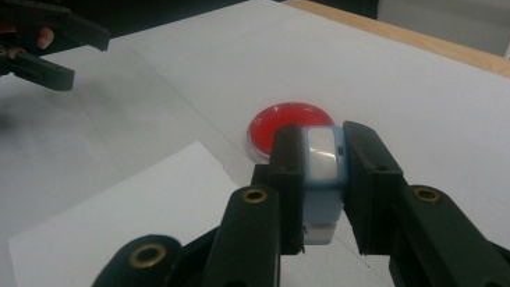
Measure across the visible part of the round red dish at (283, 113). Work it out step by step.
True span: about 7.2 cm
Opposite edges: (251, 140), (318, 107)
Apparent span = sqrt((318 - 251)^2 + (140 - 107)^2) = 75 px
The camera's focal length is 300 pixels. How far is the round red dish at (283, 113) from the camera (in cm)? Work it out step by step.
Distance = focal length * true span / apparent span = 300 * 7.2 / 75 = 28.8 cm
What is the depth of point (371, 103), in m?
0.324
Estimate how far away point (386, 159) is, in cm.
7.9
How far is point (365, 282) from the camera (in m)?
0.181
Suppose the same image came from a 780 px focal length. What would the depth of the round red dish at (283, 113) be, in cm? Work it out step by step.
Distance = focal length * true span / apparent span = 780 * 7.2 / 75 = 74.9 cm
